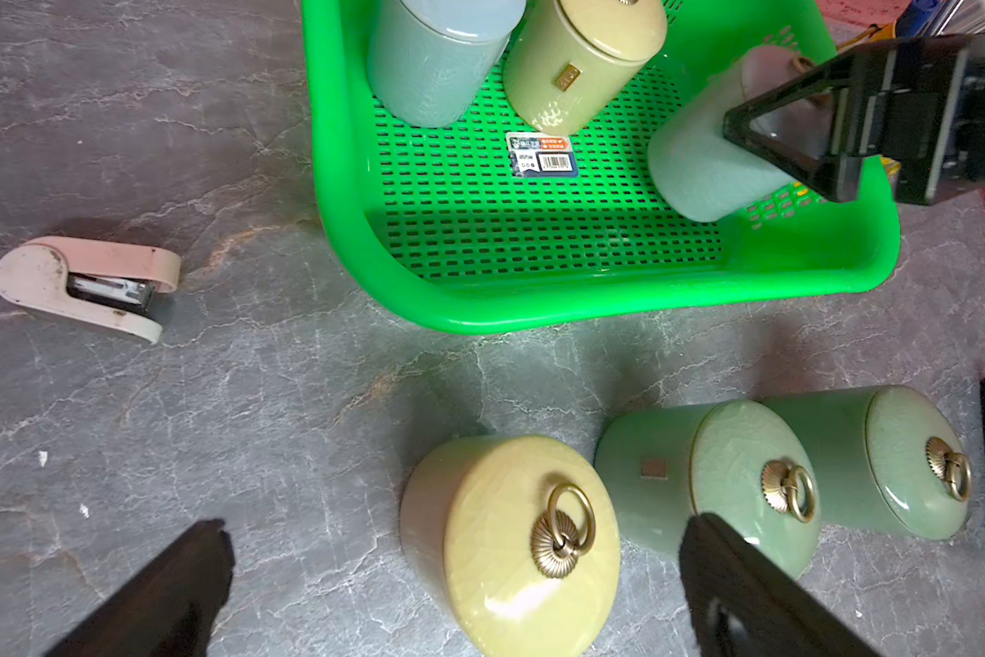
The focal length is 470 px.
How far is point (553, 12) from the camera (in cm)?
28.7
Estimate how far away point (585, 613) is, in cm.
18.2
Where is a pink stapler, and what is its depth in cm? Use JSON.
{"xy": [94, 282], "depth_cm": 22.0}
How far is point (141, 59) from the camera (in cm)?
27.8
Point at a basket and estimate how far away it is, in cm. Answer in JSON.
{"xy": [482, 250], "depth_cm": 31.2}
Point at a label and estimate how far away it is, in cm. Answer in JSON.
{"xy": [542, 154], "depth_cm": 35.1}
